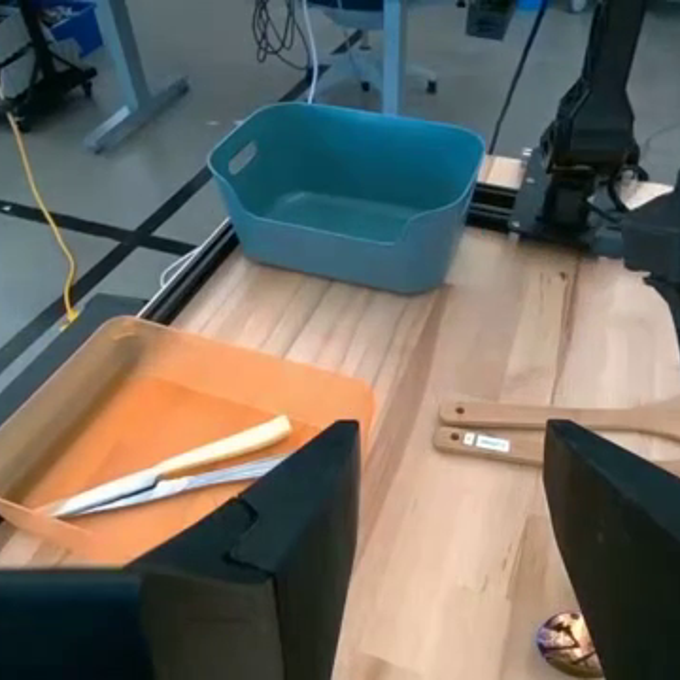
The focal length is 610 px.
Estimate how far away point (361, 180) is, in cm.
76.4
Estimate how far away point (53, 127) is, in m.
2.702
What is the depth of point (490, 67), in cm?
322.4
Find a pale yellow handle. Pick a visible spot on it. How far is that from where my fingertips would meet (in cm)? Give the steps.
Where the fingertips would meet: pixel (456, 452), depth ≈ 11.0 cm
Pale yellow handle: pixel (263, 435), depth ≈ 51.1 cm
Ahead = object depth - fingertip depth = 51.1 - 11.0 = 40.1 cm
Right of the fingertips ≈ -12.4 cm
Down from the fingertips ≈ 5.6 cm
Total distance = sqrt(ahead^2 + right^2 + down^2) = sqrt(40.1^2 + (-12.4)^2 + 5.6^2) = 42.3 cm
